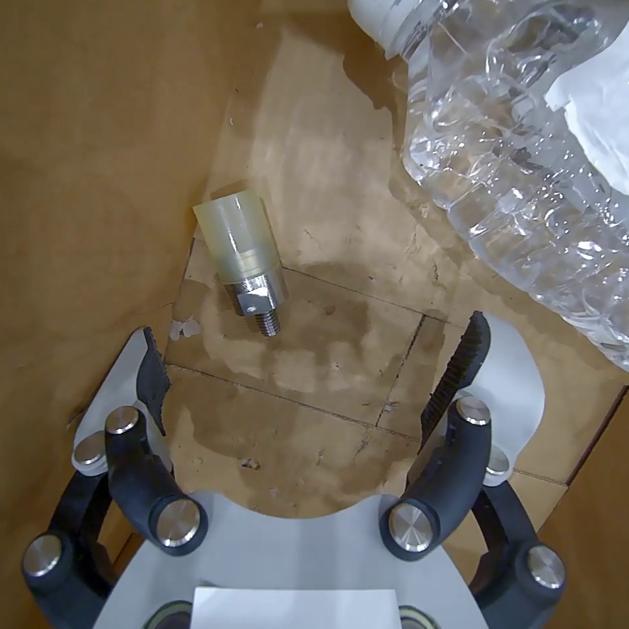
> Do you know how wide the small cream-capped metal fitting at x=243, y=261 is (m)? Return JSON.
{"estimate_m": 0.025}
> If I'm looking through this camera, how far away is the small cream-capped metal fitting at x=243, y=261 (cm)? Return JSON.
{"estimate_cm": 12.2}
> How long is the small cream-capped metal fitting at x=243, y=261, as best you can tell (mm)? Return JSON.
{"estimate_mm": 59}
